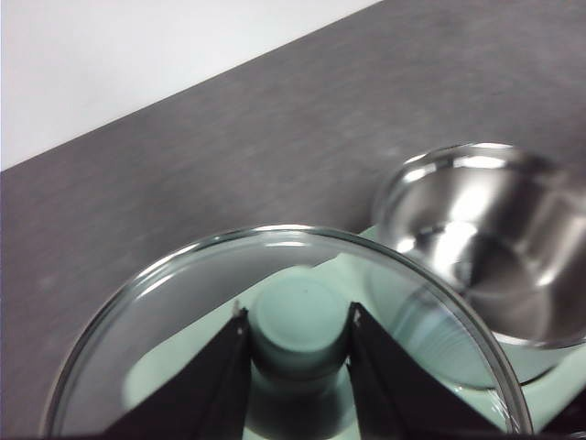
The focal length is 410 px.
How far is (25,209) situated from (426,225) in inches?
17.47

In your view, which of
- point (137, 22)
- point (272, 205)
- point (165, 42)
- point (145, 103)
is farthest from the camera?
point (145, 103)

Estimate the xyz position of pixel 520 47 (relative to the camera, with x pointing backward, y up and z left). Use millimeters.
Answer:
(-622, 258, -328)

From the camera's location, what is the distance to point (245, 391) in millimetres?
102

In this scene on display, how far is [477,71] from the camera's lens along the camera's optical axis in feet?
1.951

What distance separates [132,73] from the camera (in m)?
0.543

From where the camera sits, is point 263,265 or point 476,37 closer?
point 263,265

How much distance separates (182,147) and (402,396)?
0.502 m

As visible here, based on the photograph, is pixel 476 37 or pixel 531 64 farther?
pixel 476 37

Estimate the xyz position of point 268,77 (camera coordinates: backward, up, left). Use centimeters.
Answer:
(-61.0, 20.9, 4.6)

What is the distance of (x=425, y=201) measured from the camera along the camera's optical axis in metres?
0.324

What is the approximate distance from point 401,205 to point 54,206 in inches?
15.70

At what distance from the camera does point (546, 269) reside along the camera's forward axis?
1.057ft

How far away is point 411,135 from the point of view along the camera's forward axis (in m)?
0.526

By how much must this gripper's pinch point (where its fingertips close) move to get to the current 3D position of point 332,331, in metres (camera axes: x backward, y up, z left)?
(0.014, 0.001, -0.008)

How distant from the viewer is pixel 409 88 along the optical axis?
22.85 inches

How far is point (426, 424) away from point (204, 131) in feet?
1.717

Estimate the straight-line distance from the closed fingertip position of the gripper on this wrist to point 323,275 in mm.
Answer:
66

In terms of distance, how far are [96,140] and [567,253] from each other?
53.6cm

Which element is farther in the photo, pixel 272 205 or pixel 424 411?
pixel 272 205

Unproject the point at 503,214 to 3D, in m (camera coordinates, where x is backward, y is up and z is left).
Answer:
(-0.336, 0.005, -0.163)

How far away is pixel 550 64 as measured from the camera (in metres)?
0.594

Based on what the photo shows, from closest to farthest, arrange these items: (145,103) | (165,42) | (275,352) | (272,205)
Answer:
(275,352) < (272,205) < (165,42) < (145,103)

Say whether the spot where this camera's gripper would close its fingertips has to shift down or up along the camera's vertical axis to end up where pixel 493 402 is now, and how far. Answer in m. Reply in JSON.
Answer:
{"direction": "down", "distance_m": 0.034}

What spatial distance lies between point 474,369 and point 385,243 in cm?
12.2

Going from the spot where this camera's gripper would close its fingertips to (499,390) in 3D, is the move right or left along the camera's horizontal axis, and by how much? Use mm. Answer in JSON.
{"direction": "right", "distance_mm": 69}

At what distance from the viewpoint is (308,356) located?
0.104m
